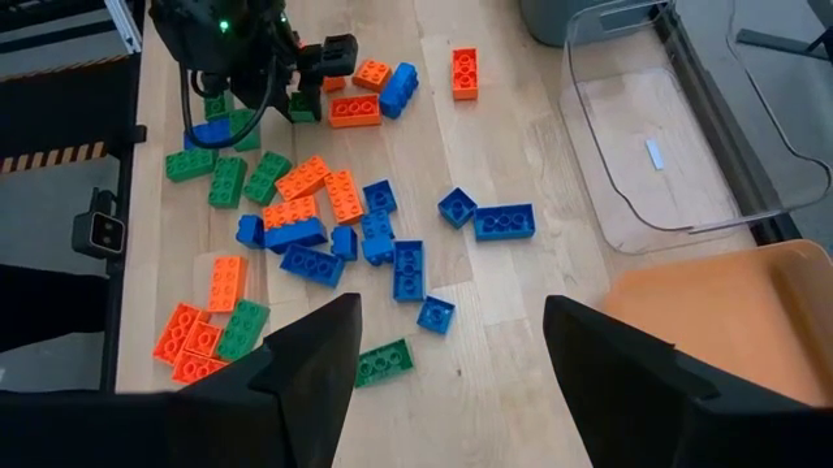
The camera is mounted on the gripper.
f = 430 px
Is the orange block at 300,183 more than 180 millimeters distant from the gripper fingertips along a straight line? Yes or no?
Answer: Yes.
Looking at the picture, is the green block at 385,362 to the right or to the left of the fingertips?
Answer: left
Which vertical direction in the frame gets the green block at 385,362 over to the blue block at 310,264?
Answer: up
If only the gripper can move, must it move right to line up with the blue block at 310,264? Yes or no?
Answer: No.
